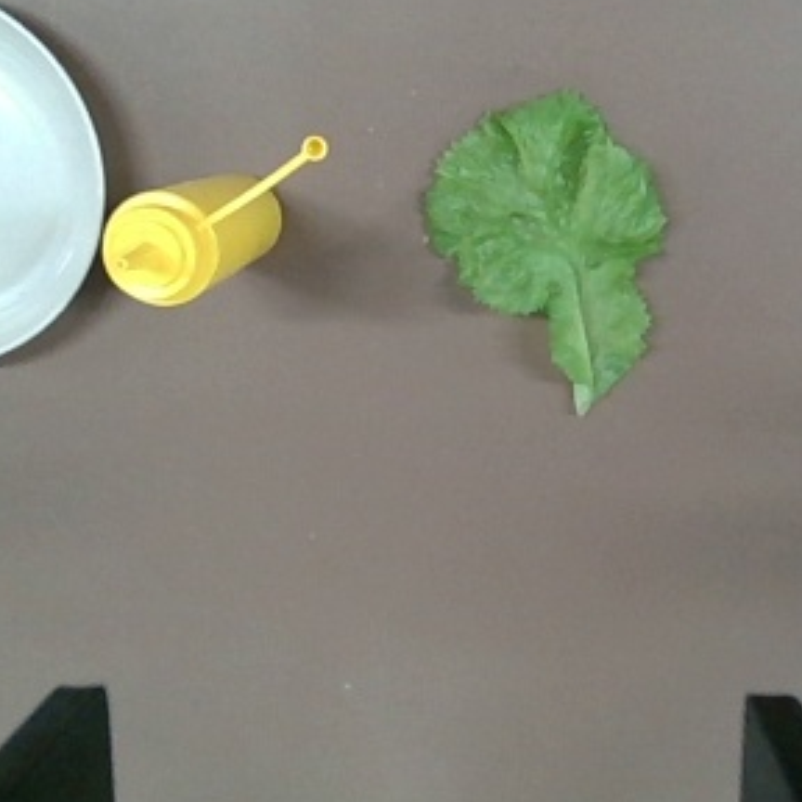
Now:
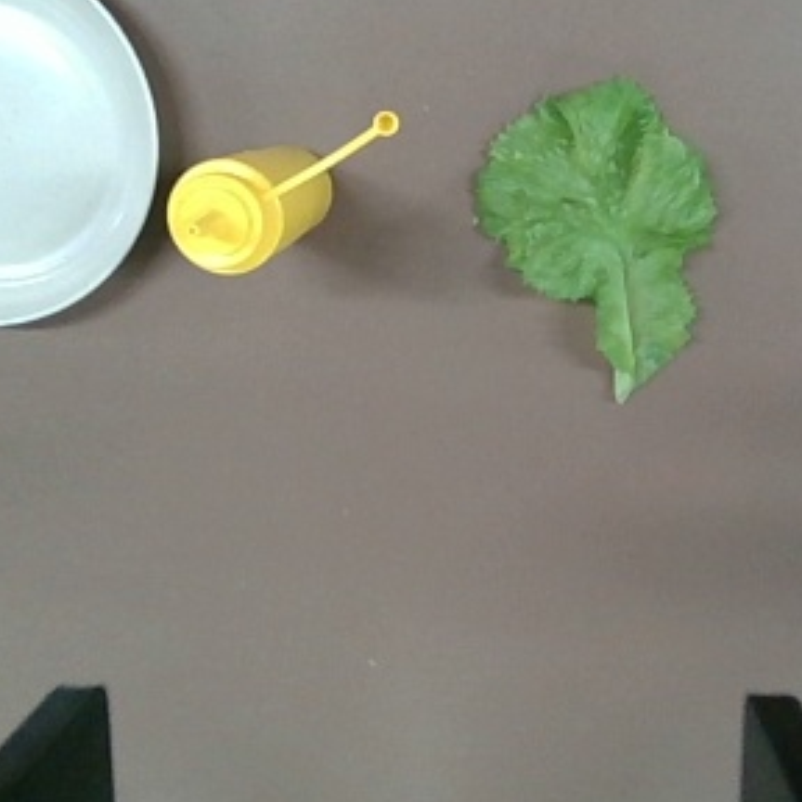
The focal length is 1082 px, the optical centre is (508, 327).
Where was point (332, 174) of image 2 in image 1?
[277, 200]
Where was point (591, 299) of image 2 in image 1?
[543, 312]
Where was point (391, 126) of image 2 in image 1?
[319, 151]
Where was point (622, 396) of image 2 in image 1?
[582, 408]
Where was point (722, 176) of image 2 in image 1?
[670, 184]
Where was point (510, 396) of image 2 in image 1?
[471, 413]
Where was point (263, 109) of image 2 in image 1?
[208, 138]
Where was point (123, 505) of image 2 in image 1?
[91, 539]
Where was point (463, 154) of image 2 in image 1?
[410, 173]
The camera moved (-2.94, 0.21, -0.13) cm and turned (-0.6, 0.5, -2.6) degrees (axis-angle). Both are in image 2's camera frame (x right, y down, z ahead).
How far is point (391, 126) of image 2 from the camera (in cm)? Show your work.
Match in image 1: (319, 151)
Lens distortion: small
Corrected for the turn = (319, 151) rotated by (0.6, -0.5, 2.6) degrees = (317, 130)
Disparity in x = 317 - 391 = -74 px
Pixels from centre = 317 - 508 = -191 px
Depth = (focal length · move right - pixels from centre · move ahead) / disparity = (1082 · (-2.94) - (-191) · (-0.13)) / (-74) = (-3181.08 - 24.83) / (-74) = -3205.91 / (-74) = 43.3 cm
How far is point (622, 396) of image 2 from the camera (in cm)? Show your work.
Match in image 1: (582, 408)
Lens distortion: small
Corrected for the turn = (582, 408) rotated by (0.6, -0.5, 2.6) degrees = (569, 400)
Disparity in x = 569 - 622 = -53 px
Pixels from centre = 569 - 508 = 61 px
Depth = (focal length · move right - pixels from centre · move ahead) / disparity = (1082 · (-2.94) - 61 · (-0.13)) / (-53) = (-3181.08 - (-7.93)) / (-53) = -3173.15 / (-53) = 59.9 cm
